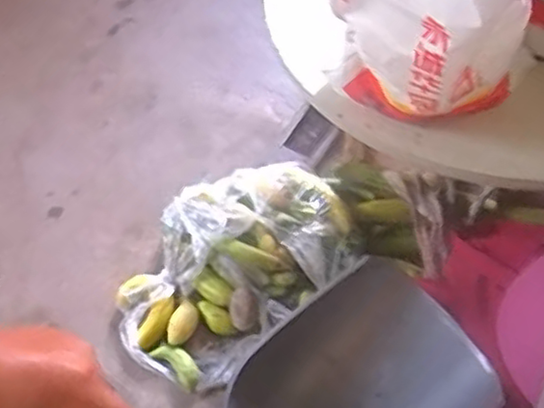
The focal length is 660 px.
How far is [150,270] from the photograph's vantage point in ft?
3.505

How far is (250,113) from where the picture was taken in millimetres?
1248

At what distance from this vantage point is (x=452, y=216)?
3.397 ft

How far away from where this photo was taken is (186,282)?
1018 mm

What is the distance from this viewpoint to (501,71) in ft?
2.113

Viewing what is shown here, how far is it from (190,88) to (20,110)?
0.344m

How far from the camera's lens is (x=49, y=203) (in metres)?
1.136

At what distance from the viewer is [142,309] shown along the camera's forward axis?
0.995 meters

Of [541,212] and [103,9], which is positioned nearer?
[541,212]

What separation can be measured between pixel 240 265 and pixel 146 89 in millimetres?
485

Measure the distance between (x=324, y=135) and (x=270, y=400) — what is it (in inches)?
21.75

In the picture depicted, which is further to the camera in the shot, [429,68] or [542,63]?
[542,63]

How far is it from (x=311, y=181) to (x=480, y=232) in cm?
32.6

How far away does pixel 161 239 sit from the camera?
1063 mm

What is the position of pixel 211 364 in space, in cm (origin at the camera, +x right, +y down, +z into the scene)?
(-9.1, 23.0, 98.1)

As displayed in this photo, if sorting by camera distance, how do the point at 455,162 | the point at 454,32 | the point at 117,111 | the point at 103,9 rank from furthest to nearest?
1. the point at 103,9
2. the point at 117,111
3. the point at 455,162
4. the point at 454,32

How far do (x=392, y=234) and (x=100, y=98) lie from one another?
63.9 centimetres

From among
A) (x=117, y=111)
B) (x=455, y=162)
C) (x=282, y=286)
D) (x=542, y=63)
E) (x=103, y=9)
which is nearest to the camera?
(x=455, y=162)

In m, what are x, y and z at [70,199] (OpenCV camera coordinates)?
(-0.359, -0.011, 1.147)

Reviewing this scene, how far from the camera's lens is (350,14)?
61.0cm

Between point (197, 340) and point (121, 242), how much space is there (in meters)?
0.223

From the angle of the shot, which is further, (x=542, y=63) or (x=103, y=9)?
(x=103, y=9)

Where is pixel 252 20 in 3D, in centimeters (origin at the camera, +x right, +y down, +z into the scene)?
(-4.9, -42.0, 146.4)
